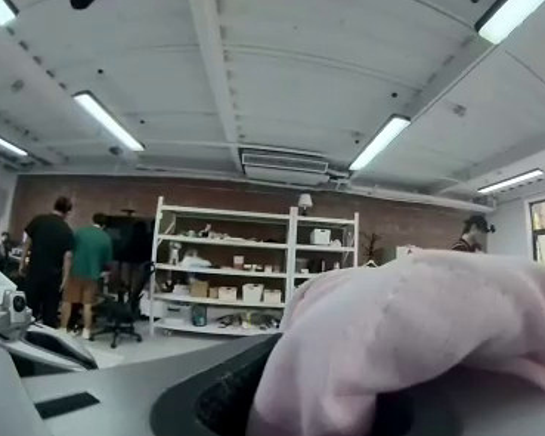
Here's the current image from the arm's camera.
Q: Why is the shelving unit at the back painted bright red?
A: It isn't red; the shelving is white.
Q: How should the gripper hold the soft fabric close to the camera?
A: Pinch a fold gently, then lift slowly.
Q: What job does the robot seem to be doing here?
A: Probably handling or folding a piece of fabric.
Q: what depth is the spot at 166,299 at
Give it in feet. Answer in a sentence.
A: From the viewpoint of this photo, the spot at 166,299 is 11.2 ft away.
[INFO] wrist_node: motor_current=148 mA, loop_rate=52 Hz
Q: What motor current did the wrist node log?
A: 148 mA
